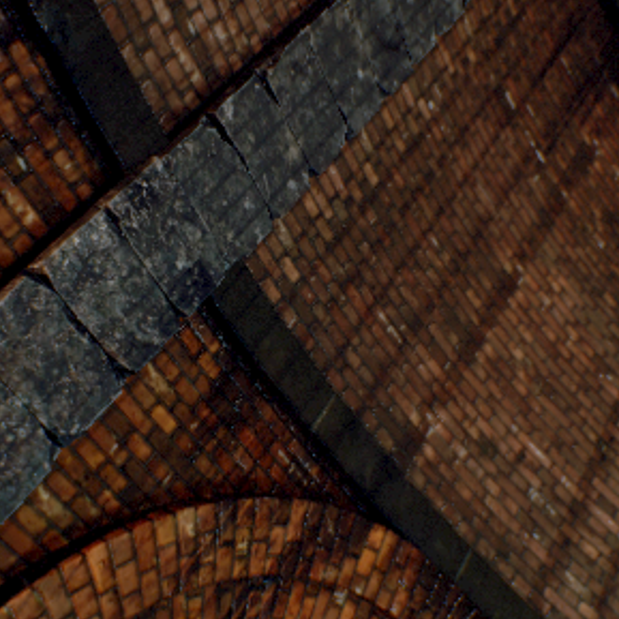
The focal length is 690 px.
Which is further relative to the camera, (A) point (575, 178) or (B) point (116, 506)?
(A) point (575, 178)

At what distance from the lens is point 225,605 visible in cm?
353

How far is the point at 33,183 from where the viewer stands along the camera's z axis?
2.72 metres

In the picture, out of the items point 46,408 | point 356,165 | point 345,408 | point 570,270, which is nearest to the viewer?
point 46,408

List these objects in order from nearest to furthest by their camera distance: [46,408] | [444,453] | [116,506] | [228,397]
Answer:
[46,408]
[116,506]
[228,397]
[444,453]

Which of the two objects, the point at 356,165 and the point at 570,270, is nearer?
the point at 356,165

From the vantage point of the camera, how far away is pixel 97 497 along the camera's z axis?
3074 mm

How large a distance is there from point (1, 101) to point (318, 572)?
2.81 meters

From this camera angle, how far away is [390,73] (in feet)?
13.6

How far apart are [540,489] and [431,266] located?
1727mm

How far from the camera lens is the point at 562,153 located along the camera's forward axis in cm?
579

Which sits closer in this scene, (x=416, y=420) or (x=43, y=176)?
(x=43, y=176)

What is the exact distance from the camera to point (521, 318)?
5.20 metres

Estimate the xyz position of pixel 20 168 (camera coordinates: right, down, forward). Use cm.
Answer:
(-119, -58, 267)

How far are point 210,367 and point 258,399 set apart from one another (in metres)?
0.36

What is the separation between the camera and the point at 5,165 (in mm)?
2623

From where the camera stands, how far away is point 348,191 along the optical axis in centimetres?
420

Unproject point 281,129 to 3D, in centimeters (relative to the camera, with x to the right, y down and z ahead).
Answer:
(-16, -93, 350)

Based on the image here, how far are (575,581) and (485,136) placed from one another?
10.4ft

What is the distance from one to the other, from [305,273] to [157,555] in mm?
1715

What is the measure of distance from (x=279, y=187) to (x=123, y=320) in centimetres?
113

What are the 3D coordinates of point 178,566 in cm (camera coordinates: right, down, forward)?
(-63, 121, 320)

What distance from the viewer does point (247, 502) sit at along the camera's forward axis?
11.3 ft
